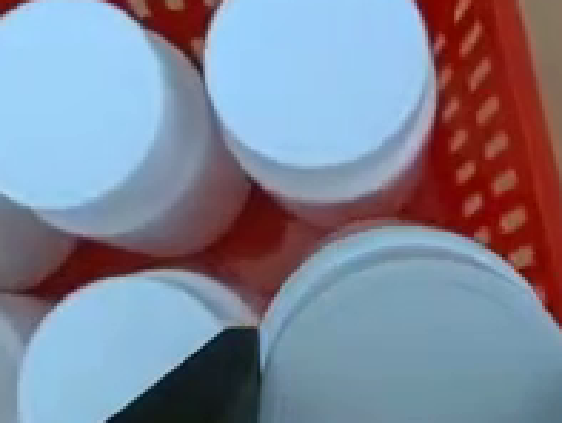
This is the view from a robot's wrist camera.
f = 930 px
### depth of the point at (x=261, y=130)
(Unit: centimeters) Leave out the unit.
13.9

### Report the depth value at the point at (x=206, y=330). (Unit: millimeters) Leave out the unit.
137

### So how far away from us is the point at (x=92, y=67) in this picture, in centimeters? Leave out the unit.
14.5

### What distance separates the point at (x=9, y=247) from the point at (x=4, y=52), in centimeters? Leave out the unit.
3.7

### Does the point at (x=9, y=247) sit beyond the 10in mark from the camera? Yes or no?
no

